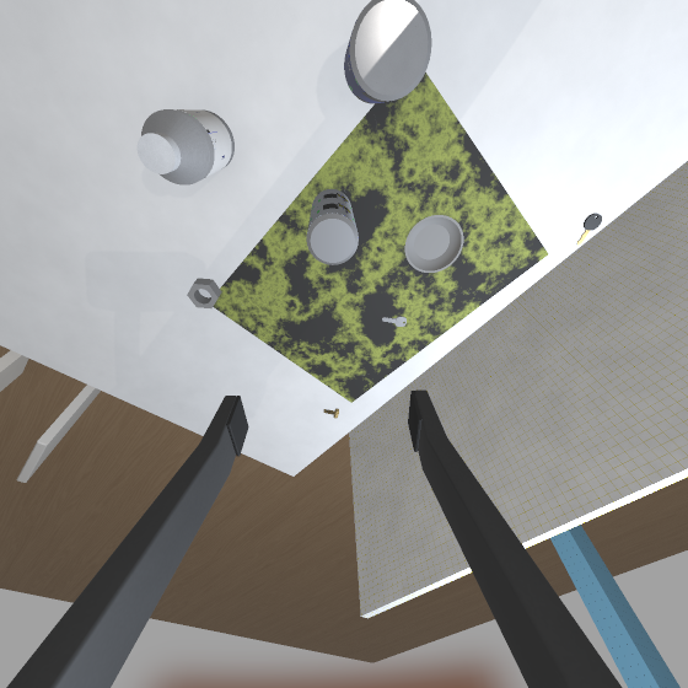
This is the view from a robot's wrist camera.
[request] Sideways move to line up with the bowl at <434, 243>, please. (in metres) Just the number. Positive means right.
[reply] 0.137
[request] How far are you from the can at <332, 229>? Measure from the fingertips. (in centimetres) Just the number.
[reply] 23.9
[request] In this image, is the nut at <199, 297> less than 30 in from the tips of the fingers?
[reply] yes
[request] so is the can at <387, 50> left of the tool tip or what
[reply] no
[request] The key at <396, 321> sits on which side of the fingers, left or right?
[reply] right
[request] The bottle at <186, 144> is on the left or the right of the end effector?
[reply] left
